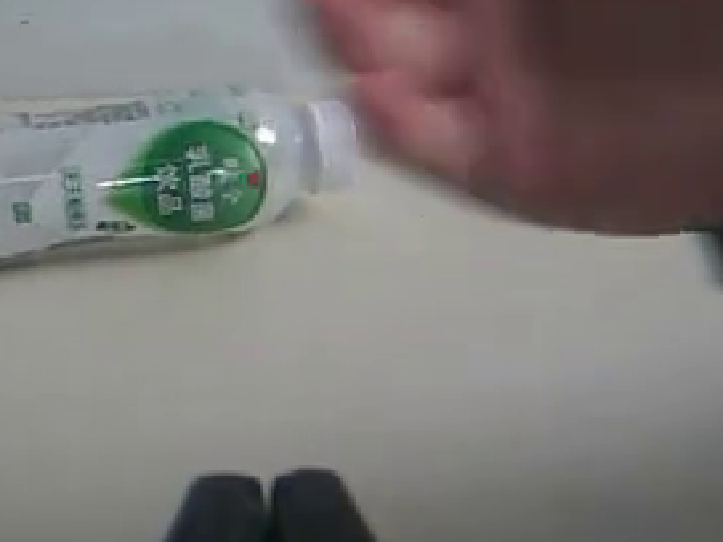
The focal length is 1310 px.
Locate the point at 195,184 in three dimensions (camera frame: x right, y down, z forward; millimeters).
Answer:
(-68, -35, 530)

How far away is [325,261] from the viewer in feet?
1.80

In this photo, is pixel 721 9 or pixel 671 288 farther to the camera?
pixel 671 288

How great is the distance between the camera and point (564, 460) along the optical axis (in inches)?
17.45

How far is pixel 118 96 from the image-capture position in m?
0.71

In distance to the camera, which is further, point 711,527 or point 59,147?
point 59,147

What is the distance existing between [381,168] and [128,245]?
0.13m

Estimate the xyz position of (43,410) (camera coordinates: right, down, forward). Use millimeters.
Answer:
(-113, 50, 461)

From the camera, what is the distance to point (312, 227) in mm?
577

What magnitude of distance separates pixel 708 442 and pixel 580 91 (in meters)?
0.21

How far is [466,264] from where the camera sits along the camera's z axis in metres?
0.55

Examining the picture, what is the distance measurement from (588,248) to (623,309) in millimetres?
47

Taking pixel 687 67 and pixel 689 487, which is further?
pixel 689 487

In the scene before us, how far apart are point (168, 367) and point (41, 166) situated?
0.10 meters

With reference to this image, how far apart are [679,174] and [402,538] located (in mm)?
176

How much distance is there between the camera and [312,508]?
4.29 inches

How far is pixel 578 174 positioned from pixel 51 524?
219mm

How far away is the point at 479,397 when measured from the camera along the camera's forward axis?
47.3 centimetres

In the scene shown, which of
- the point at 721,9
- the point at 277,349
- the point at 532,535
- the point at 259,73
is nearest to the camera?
the point at 721,9

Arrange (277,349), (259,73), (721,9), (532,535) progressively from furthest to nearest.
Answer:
1. (259,73)
2. (277,349)
3. (532,535)
4. (721,9)

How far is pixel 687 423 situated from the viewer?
18.15 inches

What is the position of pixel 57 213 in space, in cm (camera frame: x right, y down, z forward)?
(-12.3, -2.3, 52.0)

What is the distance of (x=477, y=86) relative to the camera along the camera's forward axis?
27.9 centimetres
